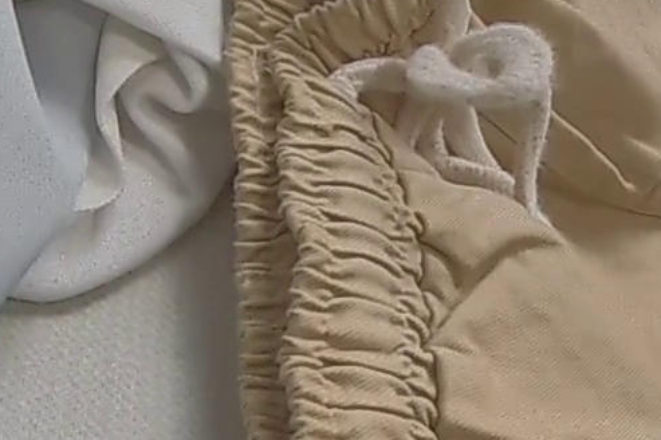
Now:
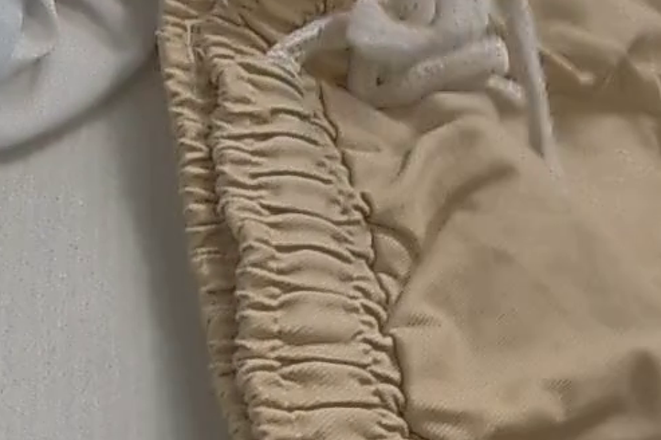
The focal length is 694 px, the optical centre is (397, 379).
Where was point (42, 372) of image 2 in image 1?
out of view
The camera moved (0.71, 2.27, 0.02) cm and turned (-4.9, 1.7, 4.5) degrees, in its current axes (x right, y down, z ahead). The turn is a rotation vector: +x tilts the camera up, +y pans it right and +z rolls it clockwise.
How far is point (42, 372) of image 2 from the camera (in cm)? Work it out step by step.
Same point in image 1: out of view, so can't triangulate
Depth by eye ≈ 10.2 cm
